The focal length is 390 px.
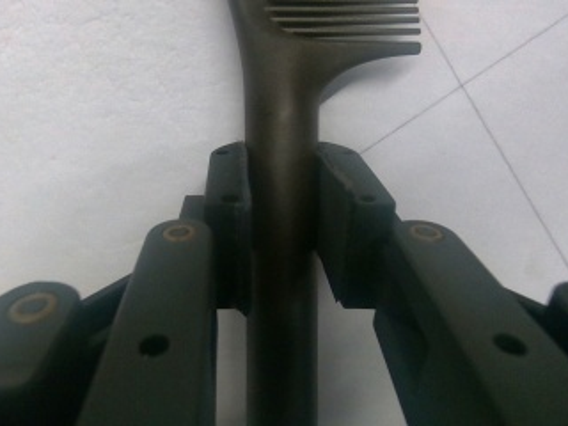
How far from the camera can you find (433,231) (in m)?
0.080

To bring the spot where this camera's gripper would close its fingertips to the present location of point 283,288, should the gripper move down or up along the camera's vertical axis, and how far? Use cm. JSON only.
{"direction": "down", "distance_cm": 2.3}

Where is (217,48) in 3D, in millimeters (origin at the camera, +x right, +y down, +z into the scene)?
(-18, -45, 104)

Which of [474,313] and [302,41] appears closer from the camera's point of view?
[474,313]

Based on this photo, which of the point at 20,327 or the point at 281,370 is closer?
the point at 20,327

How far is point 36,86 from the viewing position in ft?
0.327

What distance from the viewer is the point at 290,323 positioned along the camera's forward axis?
9.5 cm

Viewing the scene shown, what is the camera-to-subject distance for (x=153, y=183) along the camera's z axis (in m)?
0.105

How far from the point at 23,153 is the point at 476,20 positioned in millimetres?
131

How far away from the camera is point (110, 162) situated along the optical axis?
0.104m

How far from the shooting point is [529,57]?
0.113m

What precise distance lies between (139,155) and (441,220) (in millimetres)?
88

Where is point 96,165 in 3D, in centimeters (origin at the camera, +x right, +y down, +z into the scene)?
(-5.2, -1.3, 10.3)

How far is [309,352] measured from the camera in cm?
9.7

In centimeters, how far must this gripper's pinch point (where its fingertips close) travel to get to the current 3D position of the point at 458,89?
6.0

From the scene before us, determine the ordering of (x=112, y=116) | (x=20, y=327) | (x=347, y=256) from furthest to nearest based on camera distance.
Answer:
(x=112, y=116) > (x=347, y=256) > (x=20, y=327)

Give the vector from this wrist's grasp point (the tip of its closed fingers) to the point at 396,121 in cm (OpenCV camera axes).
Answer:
(3.5, -2.1, 0.3)

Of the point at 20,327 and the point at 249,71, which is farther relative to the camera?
the point at 249,71

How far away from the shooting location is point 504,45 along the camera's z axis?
11.2cm

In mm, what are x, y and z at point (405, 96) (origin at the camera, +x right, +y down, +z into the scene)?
(34, -33, 110)

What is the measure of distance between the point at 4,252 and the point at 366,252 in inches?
3.86

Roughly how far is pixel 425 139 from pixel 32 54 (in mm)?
111

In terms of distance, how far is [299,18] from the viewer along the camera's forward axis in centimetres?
9.1

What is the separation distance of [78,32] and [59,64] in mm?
10

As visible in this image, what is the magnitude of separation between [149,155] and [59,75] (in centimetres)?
3.2

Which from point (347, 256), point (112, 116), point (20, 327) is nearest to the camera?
point (20, 327)

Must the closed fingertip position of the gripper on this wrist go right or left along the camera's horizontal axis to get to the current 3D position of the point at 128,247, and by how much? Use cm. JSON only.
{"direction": "left", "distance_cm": 4.1}
